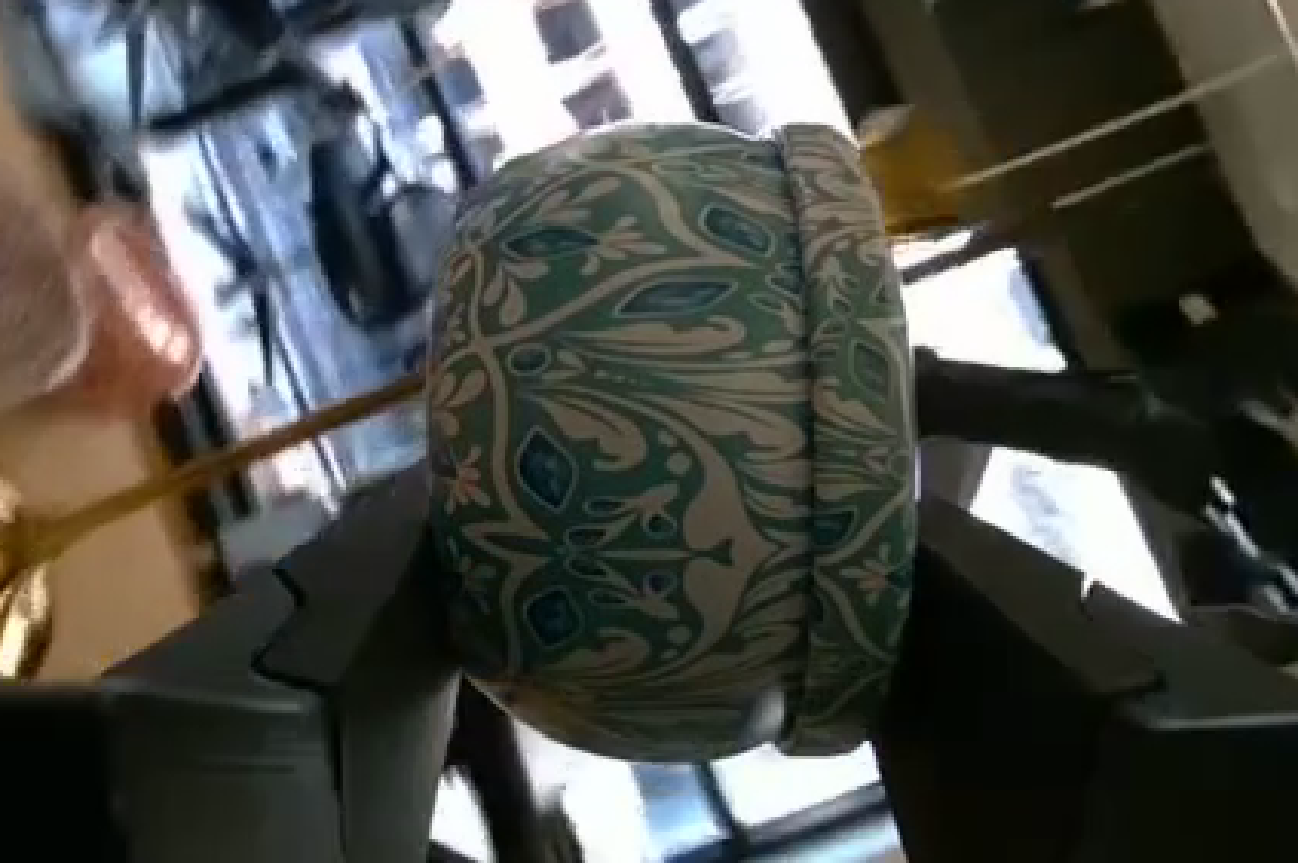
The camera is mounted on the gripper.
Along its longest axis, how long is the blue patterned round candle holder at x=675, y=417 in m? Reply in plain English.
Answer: Probably 0.056 meters.
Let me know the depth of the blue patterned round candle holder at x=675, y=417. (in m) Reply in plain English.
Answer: Approximately 0.077 meters.
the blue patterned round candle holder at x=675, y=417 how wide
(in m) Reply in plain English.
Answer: Around 0.039 meters, I'd say.
